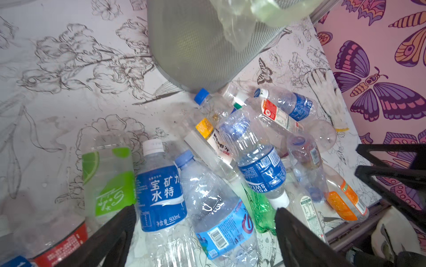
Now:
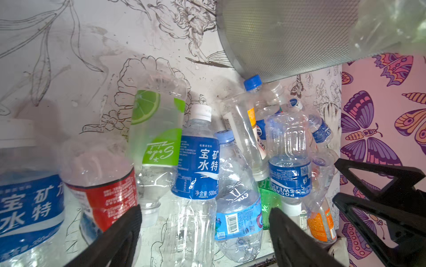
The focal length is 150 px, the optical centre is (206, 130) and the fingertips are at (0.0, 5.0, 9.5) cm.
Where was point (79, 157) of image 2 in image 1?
[24, 235]
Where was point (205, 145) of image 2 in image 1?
[154, 177]
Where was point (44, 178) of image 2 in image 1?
[9, 261]
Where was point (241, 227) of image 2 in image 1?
[230, 239]
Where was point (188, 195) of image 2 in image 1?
[151, 228]
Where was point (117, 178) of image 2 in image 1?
[57, 241]
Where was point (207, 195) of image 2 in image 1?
[168, 223]
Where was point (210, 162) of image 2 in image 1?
[163, 190]
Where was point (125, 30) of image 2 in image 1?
[72, 109]
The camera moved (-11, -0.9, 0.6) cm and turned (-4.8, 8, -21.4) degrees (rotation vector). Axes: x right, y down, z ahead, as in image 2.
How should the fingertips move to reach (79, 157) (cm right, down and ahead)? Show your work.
Match in image 1: (24, 235)
Lens distortion: small
Corrected for the turn = (24, 235) rotated by (4.8, -8, 21.4) degrees = (-61, 149)
Disparity in x = -61 − 79 = -140 px
Pixels from centre = -61 − 206 = -267 px
Depth = (focal length × move right − pixels from centre × move ahead) / disparity = (150 × (-11) − (-267) × 0.6) / (-140) = (-1650 − (-160.2)) / (-140) = -1489.8 / (-140) = 10.6 cm
Right of the camera = (x − centre x) × depth / focal length = (79 − 206) × 10.6 / 150 = -9.0 cm
Down from the camera = (y − centre y) × depth / focal length = (157 − 130) × 10.6 / 150 = 1.9 cm
Offset = (right, down, depth) − fingertips = (-9.0, 1.9, 10.6) − (0.0, 5.0, 9.5) = (-9.0, -3.1, 1.1) cm
Between the fingers? no
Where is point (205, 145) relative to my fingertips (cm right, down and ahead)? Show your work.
Match in image 1: (154, 177)
Lens distortion: small
Corrected for the turn = (154, 177) rotated by (4.8, -8, 21.4) degrees = (118, 139)
Disparity in x = 118 − 205 = -87 px
Pixels from centre = 118 − 206 = -88 px
Depth = (focal length × move right − pixels from centre × move ahead) / disparity = (150 × (-11) − (-88) × 0.6) / (-87) = (-1650 − (-52.8)) / (-87) = -1597.2 / (-87) = 18.4 cm
Right of the camera ≈ 0.0 cm
Down from the camera ≈ 1.7 cm
Offset = (right, down, depth) − fingertips = (0.0, 1.7, 18.4) − (0.0, 5.0, 9.5) = (0.0, -3.3, 8.9) cm
Between the fingers? no
